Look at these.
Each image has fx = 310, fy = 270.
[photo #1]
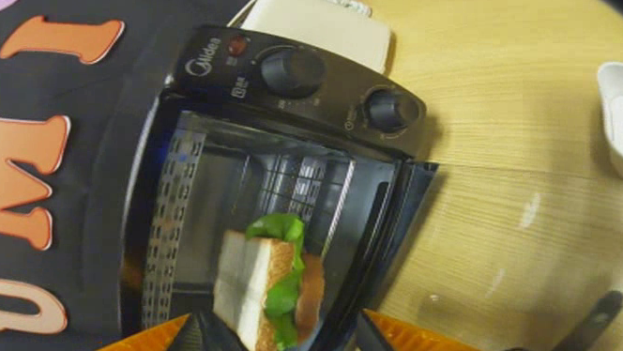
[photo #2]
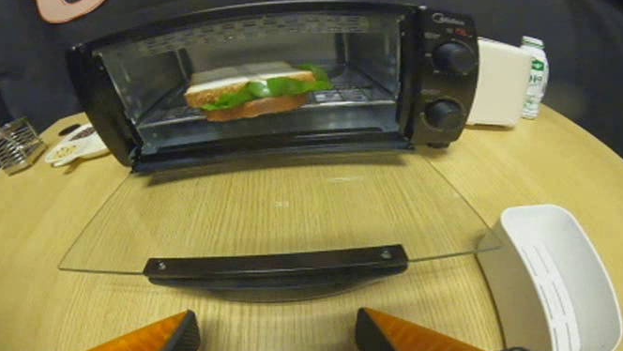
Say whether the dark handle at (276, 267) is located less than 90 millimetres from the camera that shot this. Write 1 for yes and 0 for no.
0
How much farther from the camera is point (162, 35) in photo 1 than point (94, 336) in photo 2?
420 millimetres
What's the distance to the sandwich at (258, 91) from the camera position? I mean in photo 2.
297 millimetres
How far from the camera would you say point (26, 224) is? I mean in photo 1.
479 millimetres
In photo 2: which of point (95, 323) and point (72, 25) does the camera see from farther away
point (72, 25)
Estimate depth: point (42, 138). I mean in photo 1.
477 millimetres
